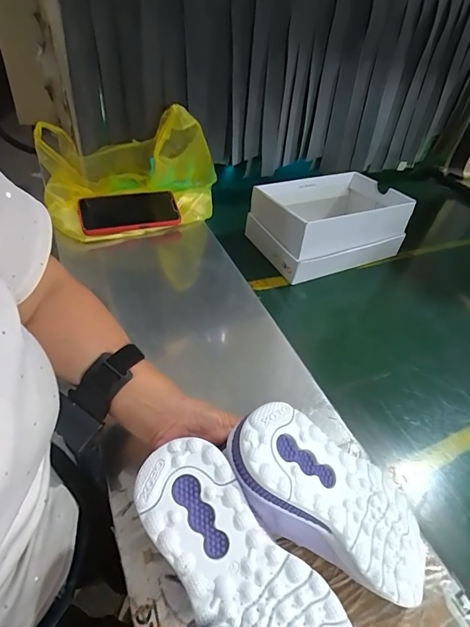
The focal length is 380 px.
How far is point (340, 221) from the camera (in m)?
0.657
